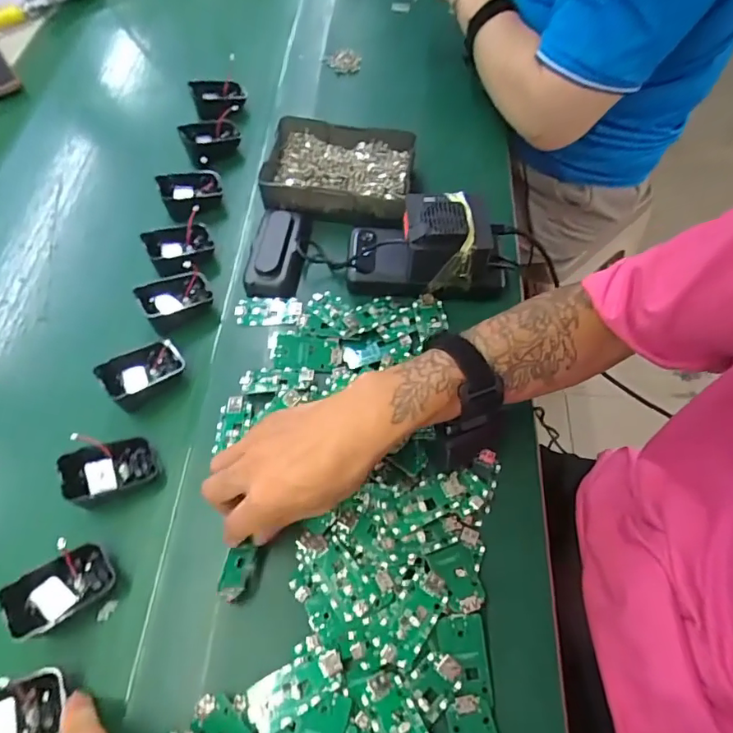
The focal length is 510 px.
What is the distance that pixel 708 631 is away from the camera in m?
0.390

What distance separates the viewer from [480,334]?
1.262ft

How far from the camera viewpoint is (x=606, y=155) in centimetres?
69.7

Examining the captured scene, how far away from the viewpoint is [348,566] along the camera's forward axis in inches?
14.97

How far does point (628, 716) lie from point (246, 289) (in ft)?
1.643

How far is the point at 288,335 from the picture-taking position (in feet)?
1.579

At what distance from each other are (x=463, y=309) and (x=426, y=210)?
0.376 ft

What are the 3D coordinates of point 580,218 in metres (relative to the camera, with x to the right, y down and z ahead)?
(0.324, -0.223, 0.773)

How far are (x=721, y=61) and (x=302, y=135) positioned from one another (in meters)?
0.503

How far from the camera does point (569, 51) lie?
53.3cm

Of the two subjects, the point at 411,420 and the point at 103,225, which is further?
the point at 103,225

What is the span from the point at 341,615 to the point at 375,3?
0.873 m

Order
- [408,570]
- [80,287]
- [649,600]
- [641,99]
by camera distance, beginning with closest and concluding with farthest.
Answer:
1. [408,570]
2. [649,600]
3. [80,287]
4. [641,99]

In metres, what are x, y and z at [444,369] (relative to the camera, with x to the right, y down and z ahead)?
(0.054, 0.002, 0.358)

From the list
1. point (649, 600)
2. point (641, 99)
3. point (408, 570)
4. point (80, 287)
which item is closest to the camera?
point (408, 570)

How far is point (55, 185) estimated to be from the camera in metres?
0.625

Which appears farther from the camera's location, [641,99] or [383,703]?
[641,99]

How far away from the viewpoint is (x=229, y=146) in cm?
63.1

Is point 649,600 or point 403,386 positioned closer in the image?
point 403,386

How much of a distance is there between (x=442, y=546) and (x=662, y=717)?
225 mm

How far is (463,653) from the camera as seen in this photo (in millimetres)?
354

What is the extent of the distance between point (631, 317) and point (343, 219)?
31.9 centimetres

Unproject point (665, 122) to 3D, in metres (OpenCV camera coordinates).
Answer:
(0.392, -0.320, 0.672)
